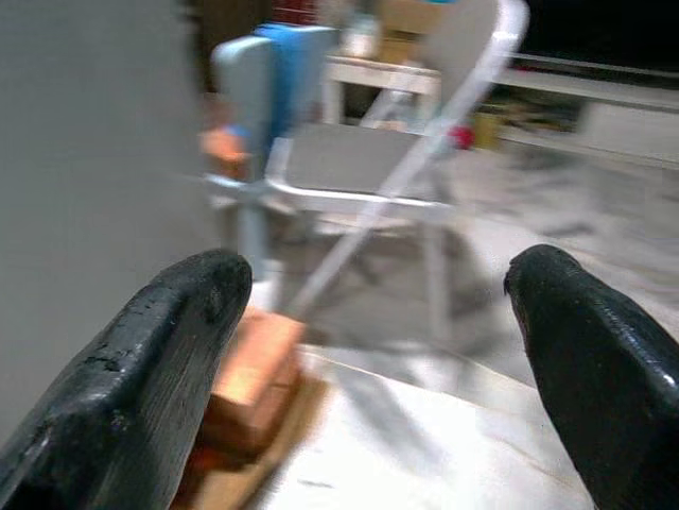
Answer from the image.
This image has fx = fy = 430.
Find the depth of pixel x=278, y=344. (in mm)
The distance from the camera to pixel x=278, y=344 is 817 mm.
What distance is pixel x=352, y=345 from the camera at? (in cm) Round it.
The distance from the camera to pixel x=352, y=345 is 104 cm.
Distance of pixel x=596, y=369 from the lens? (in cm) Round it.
The distance between the lens and pixel x=596, y=369 is 7 cm.
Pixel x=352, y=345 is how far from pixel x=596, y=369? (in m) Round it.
From pixel x=596, y=369 to pixel x=352, y=345 it is 1.00 m.
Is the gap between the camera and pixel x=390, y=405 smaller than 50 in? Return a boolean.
True
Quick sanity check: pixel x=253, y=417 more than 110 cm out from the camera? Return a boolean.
False
